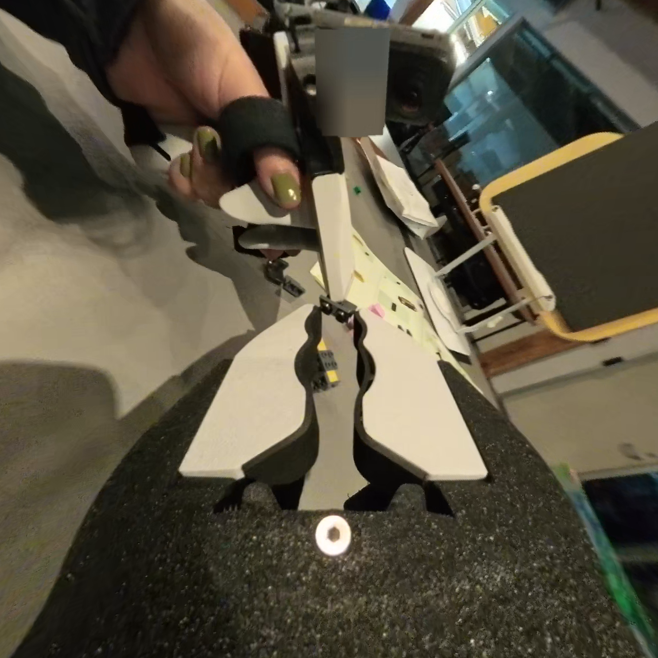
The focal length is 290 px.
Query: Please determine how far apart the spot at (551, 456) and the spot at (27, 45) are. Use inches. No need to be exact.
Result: 165 in
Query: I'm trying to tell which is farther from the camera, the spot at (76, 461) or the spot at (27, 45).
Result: The spot at (27, 45)
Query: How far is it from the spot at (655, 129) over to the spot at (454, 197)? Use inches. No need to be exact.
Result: 72 in
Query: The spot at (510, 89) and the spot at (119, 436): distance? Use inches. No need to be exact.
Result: 240 in
